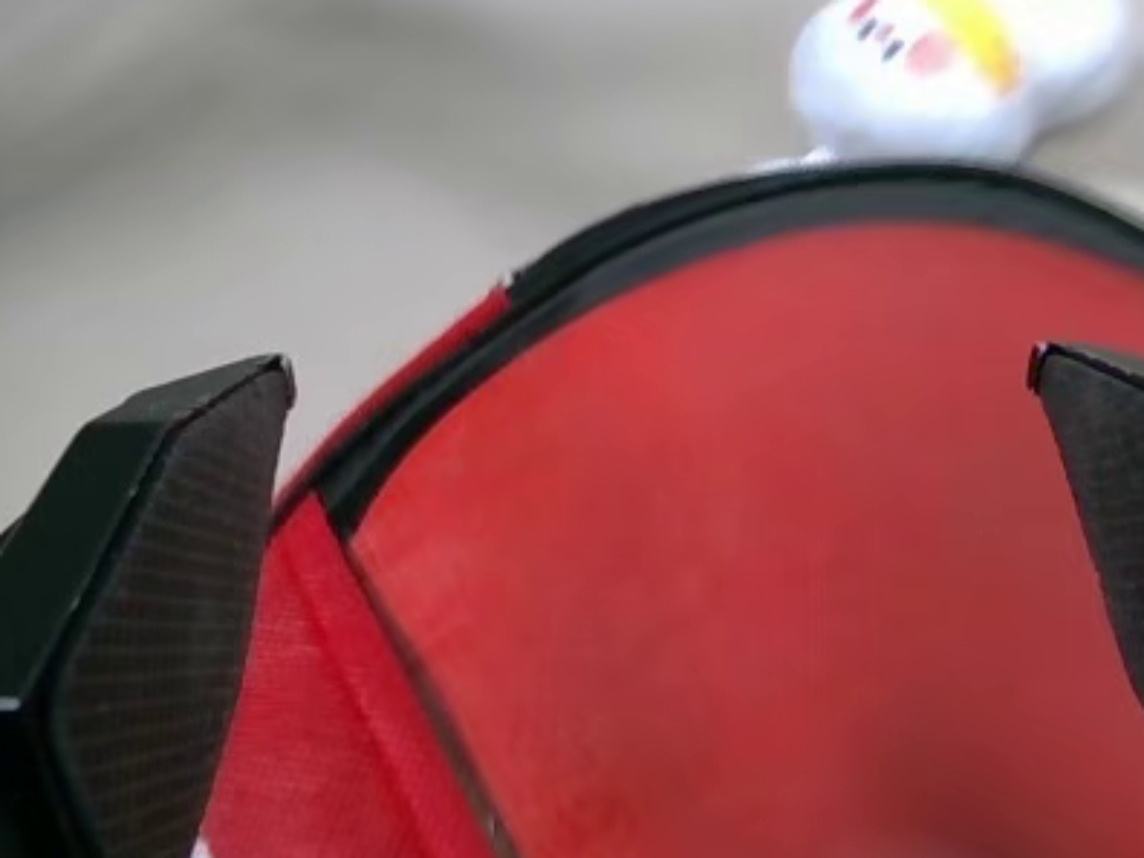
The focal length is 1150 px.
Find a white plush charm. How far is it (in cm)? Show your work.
Pixel: (992, 36)
Opposite edges: (801, 34), (1128, 34)
Size in pixels = 1128 - 801 = 327 px
True size ≈ 6.6 cm
Distance from the camera = focal length × true size / size in pixels = 1150 × 6.6 / 327 = 23.2 cm
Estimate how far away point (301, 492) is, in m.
0.20
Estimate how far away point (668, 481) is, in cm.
19.1
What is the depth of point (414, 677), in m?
0.18
